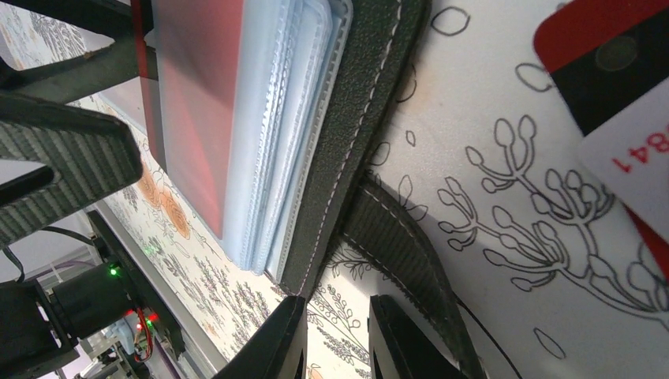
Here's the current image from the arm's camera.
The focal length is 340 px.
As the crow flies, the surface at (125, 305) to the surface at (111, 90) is 10.0 inches.
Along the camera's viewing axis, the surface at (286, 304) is 3.3 inches out.
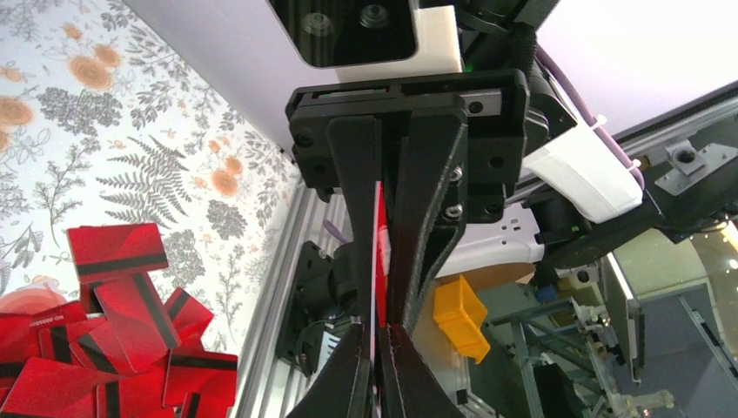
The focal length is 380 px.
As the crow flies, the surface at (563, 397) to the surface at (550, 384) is 4.8 inches.
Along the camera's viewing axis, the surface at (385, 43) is 4.9 inches out.
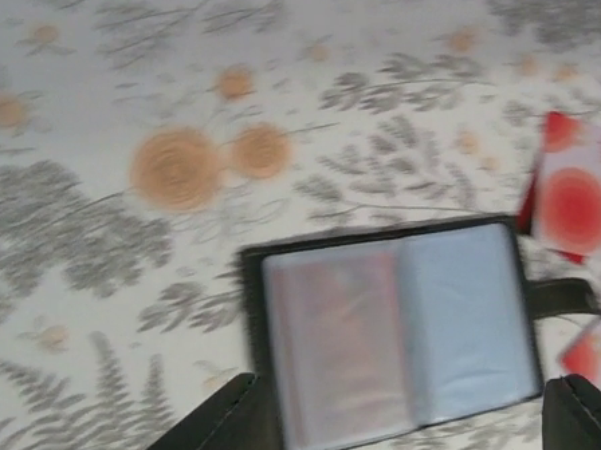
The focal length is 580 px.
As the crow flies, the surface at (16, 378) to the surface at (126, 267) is 2.5 inches.
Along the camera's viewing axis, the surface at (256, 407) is 3.5 inches out.
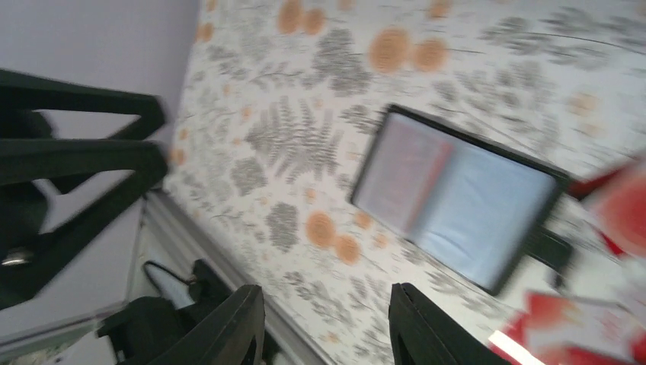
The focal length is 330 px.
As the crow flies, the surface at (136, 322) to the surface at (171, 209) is 10.1 inches.
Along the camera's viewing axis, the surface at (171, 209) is 22.6 inches out.
